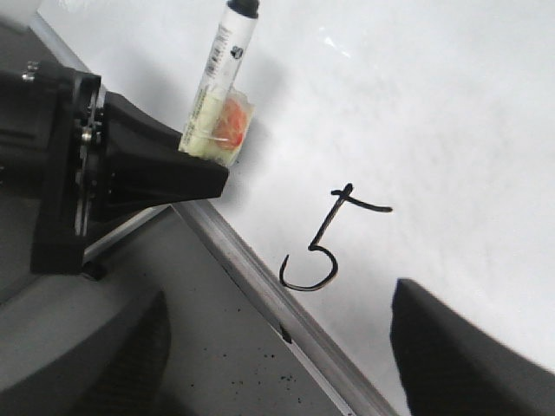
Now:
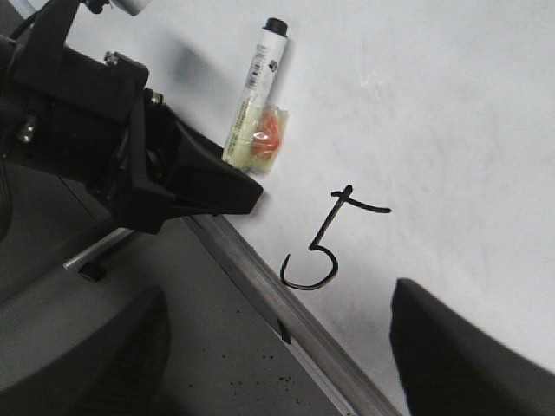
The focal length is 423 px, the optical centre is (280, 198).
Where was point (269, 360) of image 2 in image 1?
[270, 359]
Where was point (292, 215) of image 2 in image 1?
[291, 214]
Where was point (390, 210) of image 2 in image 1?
[391, 209]
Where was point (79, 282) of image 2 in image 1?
[79, 281]
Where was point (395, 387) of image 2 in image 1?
[396, 389]
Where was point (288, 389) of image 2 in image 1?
[289, 388]
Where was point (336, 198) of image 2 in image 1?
[336, 197]
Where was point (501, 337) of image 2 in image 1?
[506, 340]
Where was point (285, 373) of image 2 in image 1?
[286, 372]
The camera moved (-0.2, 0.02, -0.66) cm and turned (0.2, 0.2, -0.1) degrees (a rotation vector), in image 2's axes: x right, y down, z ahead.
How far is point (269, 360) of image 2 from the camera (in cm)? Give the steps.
Same point in image 1: (270, 359)
Lens distortion: small
Corrected for the turn = (270, 359) rotated by (-0.2, -0.2, 0.1) degrees = (268, 361)
Shift in x = 268 - 269 = -1 px, too small to triangulate
Depth ≈ 108.5 cm
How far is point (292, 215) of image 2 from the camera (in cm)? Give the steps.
Same point in image 1: (291, 214)
Lens distortion: small
Corrected for the turn = (291, 214) rotated by (-0.2, -0.2, 0.1) degrees = (289, 215)
Shift in x = 289 - 292 = -3 px, too small to triangulate
Depth ≈ 27.4 cm
